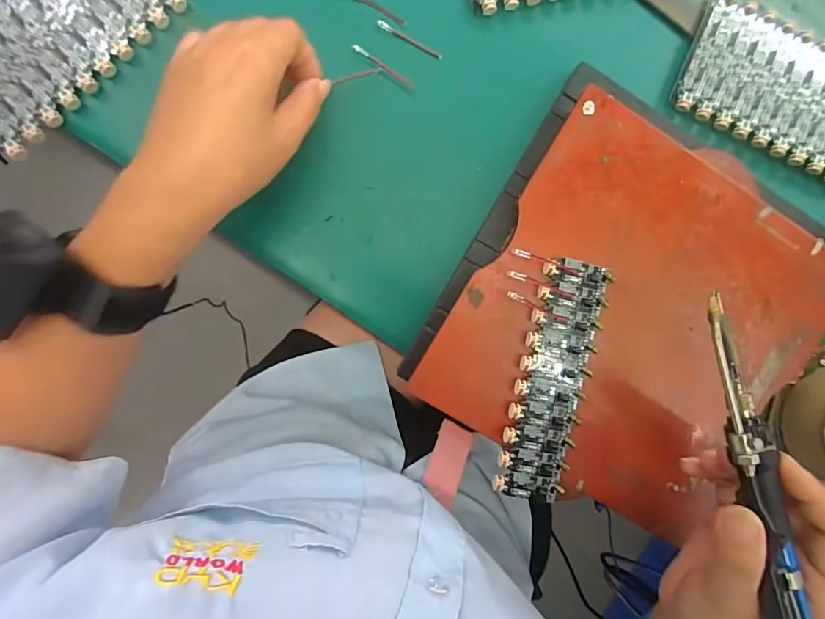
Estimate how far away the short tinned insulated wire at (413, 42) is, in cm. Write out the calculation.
Edges: (376, 21), (441, 59)
True size ≈ 5.2 cm
Apparent size = sqrt((441 - 376)^2 + (59 - 21)^2) = 75 px
Focal length ≈ 470 px
Depth = focal length * true size / apparent size = 470 * 5.2 / 75 = 32.6 cm
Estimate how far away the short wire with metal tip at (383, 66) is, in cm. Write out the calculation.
Edges: (351, 46), (411, 89)
True size ≈ 5.1 cm
Apparent size = sqrt((411 - 351)^2 + (89 - 46)^2) = 74 px
Depth = focal length * true size / apparent size = 470 * 5.1 / 74 = 32.4 cm
